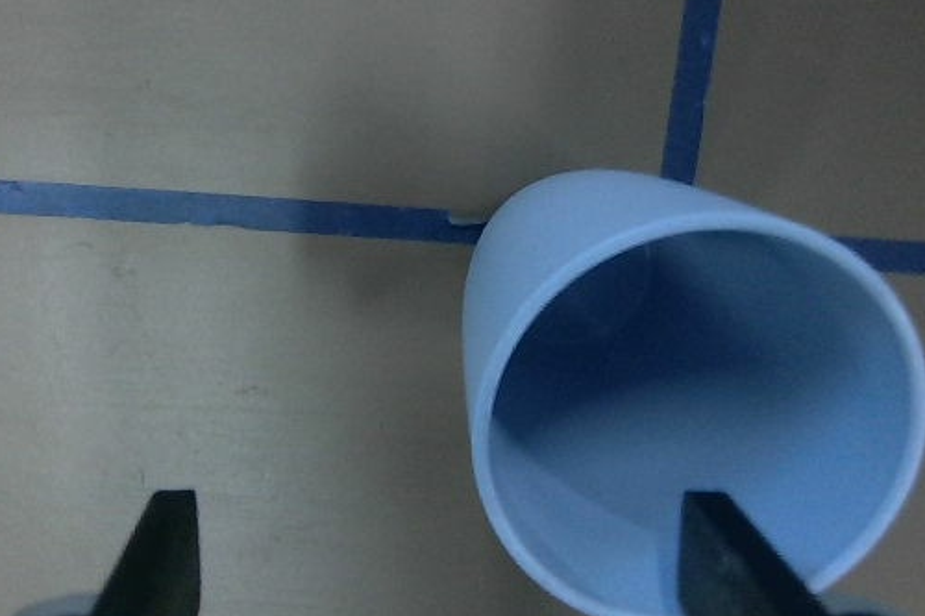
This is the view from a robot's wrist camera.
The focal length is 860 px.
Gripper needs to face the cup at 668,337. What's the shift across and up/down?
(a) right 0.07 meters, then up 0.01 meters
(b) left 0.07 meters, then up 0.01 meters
(a)

